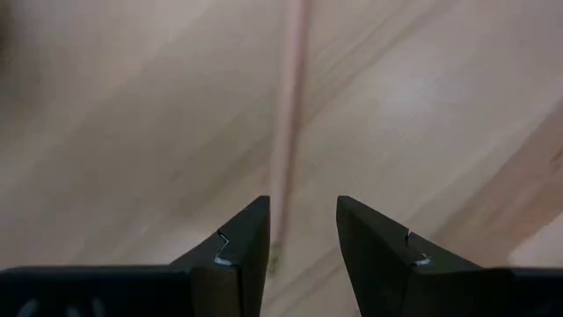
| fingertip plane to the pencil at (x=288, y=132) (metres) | 0.035 |
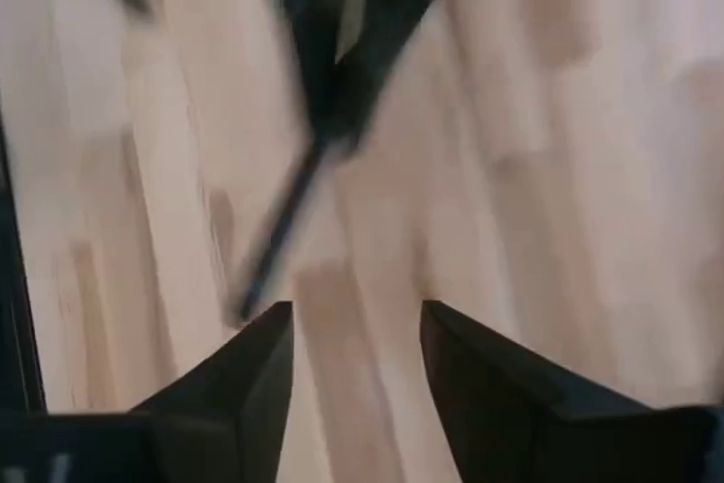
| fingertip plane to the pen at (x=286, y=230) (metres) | 0.166 |
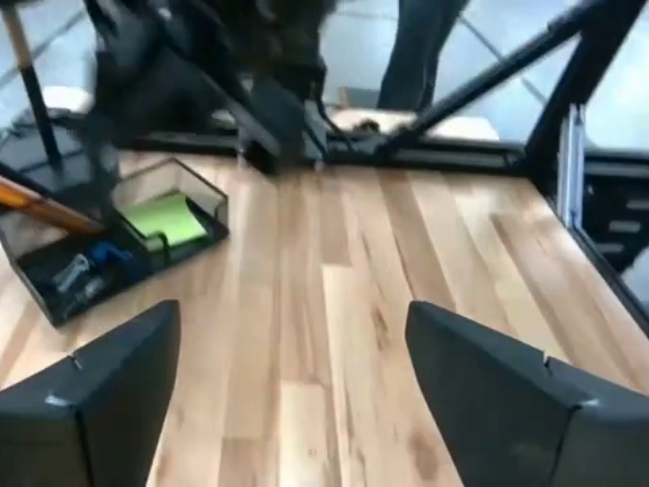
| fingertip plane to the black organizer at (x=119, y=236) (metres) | 0.322 |
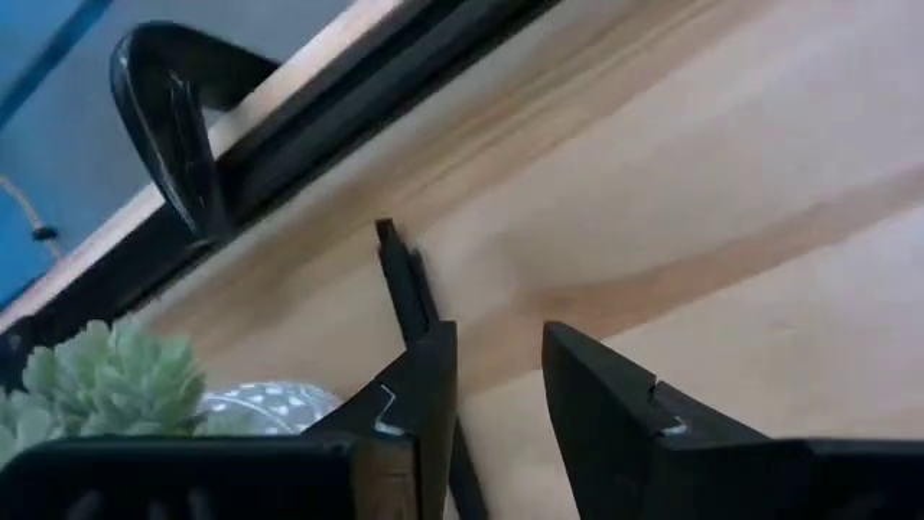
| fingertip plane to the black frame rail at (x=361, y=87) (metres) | 0.073 |
